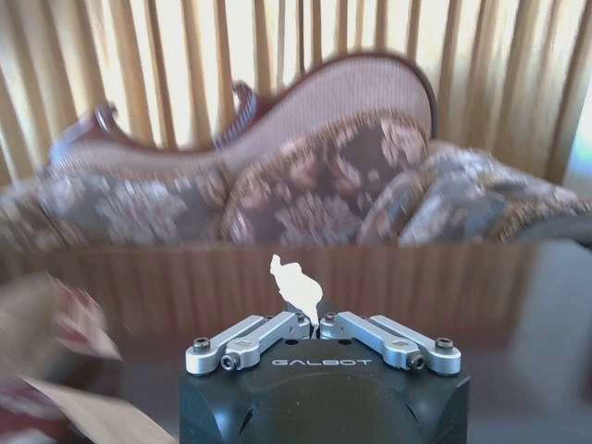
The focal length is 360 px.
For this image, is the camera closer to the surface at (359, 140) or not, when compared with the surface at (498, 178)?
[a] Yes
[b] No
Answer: b
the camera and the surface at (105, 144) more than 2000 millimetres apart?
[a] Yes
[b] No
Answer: b
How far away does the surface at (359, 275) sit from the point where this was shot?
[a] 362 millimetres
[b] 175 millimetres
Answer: a
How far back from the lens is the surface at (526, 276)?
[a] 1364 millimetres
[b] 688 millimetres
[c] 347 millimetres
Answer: c
